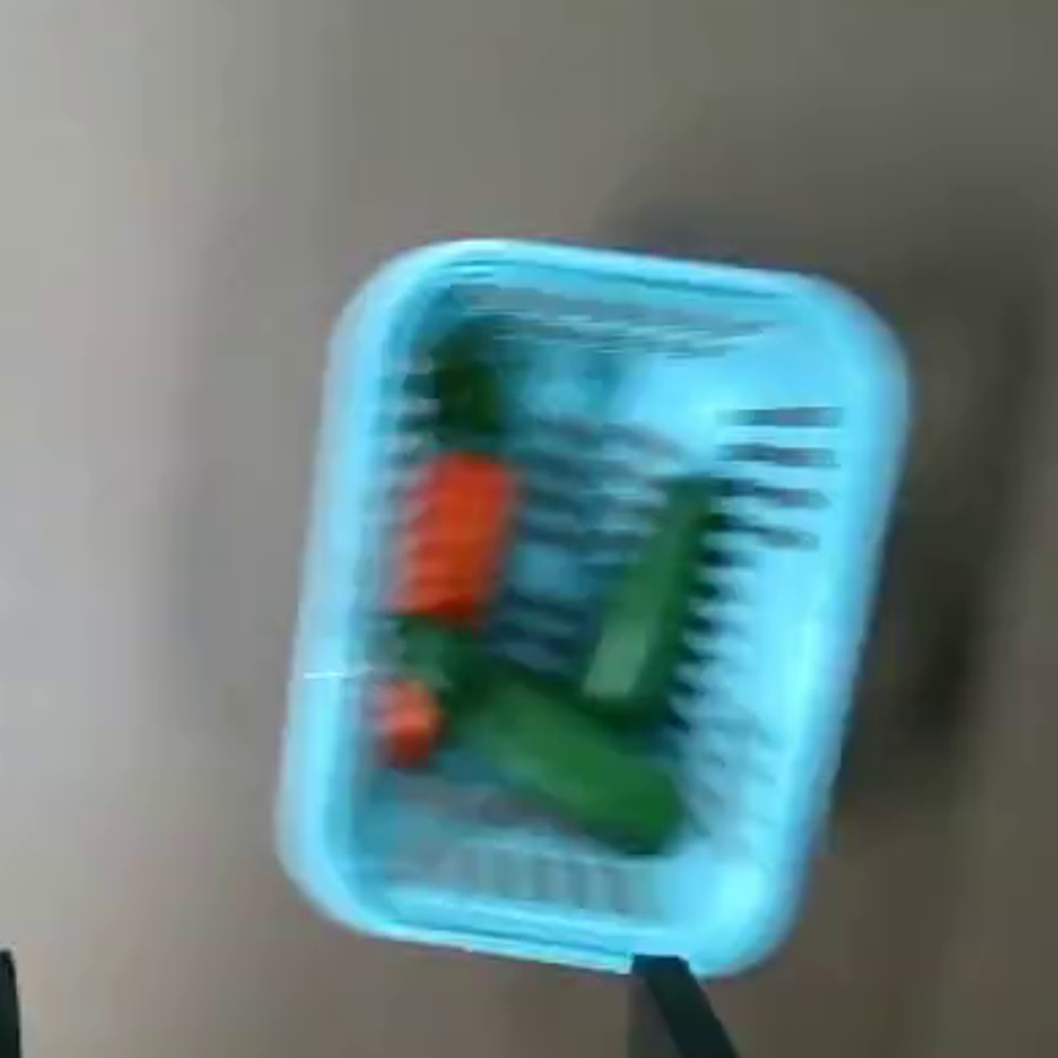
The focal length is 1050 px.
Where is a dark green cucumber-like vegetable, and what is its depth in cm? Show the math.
Position in the image: (622, 682)
Opposite edges: (614, 717), (687, 481)
Apparent span = sqrt((687 - 614)^2 + (717 - 481)^2) = 247 px
True span: about 12.0 cm
Depth = focal length * true span / apparent span = 1050 * 12.0 / 247 = 51.0 cm
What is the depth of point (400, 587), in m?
0.521
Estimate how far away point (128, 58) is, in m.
0.523
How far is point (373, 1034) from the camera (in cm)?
60.1
